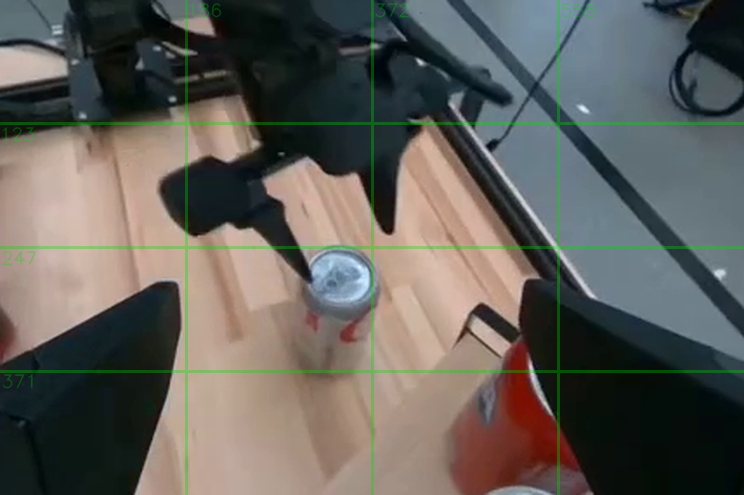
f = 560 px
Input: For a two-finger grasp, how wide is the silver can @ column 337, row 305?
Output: about 57 mm
